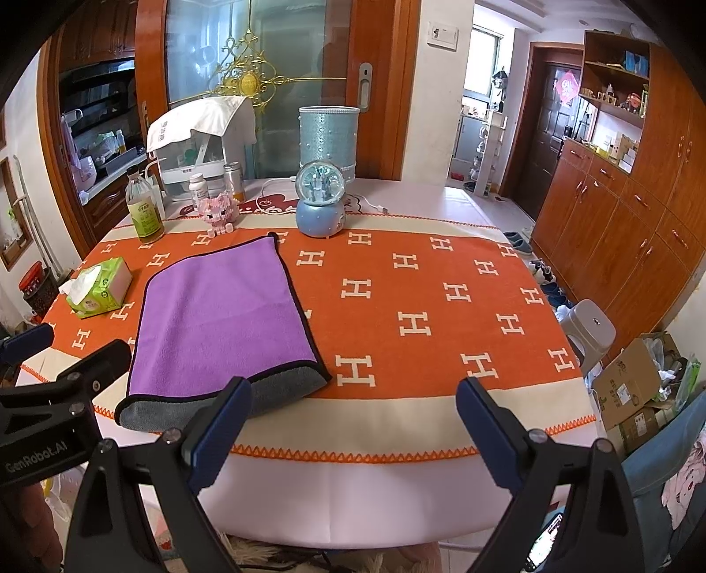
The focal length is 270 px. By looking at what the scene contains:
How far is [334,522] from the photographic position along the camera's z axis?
20.4cm

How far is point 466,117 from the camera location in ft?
7.940

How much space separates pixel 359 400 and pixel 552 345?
342 millimetres

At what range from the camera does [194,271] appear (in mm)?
434

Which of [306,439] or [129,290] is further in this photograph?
[129,290]

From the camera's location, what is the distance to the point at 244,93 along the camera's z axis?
1.928ft

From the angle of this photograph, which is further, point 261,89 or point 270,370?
point 261,89

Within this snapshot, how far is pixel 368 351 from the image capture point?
0.355m

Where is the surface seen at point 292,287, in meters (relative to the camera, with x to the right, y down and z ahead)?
(-0.099, -0.026, 0.427)

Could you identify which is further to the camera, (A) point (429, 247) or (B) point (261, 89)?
(B) point (261, 89)

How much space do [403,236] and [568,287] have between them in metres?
1.763

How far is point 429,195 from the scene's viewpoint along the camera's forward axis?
2.407 feet

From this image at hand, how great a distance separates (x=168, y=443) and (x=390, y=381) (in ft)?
0.932

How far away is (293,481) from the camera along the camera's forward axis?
0.763ft

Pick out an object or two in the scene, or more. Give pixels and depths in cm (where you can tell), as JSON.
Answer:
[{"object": "stool", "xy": [589, 331]}, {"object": "towel", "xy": [221, 321], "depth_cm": 36.6}]

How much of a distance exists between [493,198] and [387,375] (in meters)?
3.182

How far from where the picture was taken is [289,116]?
681mm

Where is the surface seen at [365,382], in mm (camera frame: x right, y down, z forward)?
(14, 97, 322)
